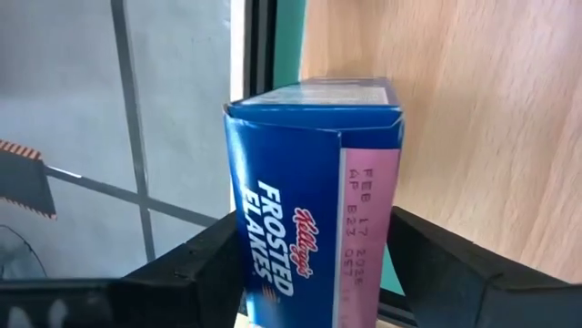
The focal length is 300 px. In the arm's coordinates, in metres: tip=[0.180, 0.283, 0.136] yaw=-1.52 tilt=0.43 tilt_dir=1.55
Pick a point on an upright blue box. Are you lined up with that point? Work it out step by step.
Upright blue box: pixel (309, 191)
Where the gripper would land: (320, 218)
Offset right in the image ≈ 0.009 m (as if seen from straight overhead; perspective puts the point's pixel left of the landing spot)
Offset up in the image ≈ 0.026 m
Image right, in the arm's axes = (cos(yaw), sin(yaw)) = (cos(-1.52), sin(-1.52)) = (0.051, -0.999)
Image up, in the arm's axes = (-sin(yaw), cos(yaw)) = (0.999, 0.051)
Move = offset right × image right + offset up × image up = 0.009 × (0.051, -0.999) + 0.026 × (0.999, 0.051) = (0.026, -0.008) m
New position = tip + move = (0.180, 0.283) + (0.026, -0.008) = (0.206, 0.275) m
Length of the move = √(0.026² + (-0.008)²) = 0.027 m
Lined up (within 0.02 m)? 0.027 ≥ 0.02, so no
